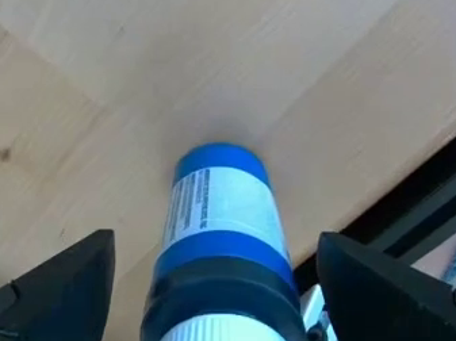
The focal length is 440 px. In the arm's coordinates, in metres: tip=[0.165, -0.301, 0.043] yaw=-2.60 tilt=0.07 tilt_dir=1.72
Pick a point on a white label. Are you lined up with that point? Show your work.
White label: pixel (222, 200)
Where the gripper would land: (214, 250)
Error right in the image ≈ 0.002 m
Error up in the image ≈ 0.009 m
Image right, in the arm's axes = (cos(yaw), sin(yaw)) = (cos(-2.60), sin(-2.60)) = (-0.857, -0.516)
Image up, in the arm's axes = (-sin(yaw), cos(yaw)) = (0.516, -0.857)
Move = error right × image right + error up × image up = 0.002 × (-0.857, -0.516) + 0.009 × (0.516, -0.857) = (0.003, -0.009) m
New position = tip + move = (0.165, -0.301) + (0.003, -0.009) = (0.168, -0.310) m
Length of the move = √(0.003² + (-0.009)²) = 0.009 m
Lined up (within 0.02 m)? 0.009 < 0.02, so yes
